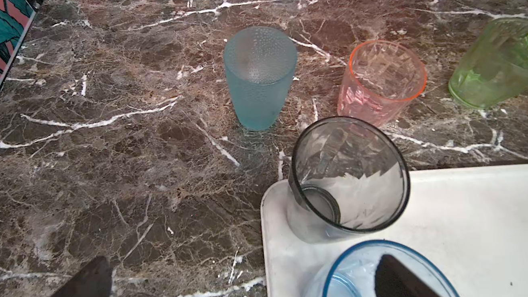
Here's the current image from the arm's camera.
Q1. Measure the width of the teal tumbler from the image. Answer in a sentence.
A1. The real-world width of the teal tumbler is close to 69 mm.

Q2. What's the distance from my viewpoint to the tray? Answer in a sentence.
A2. From the lens, the tray is about 302 mm away.

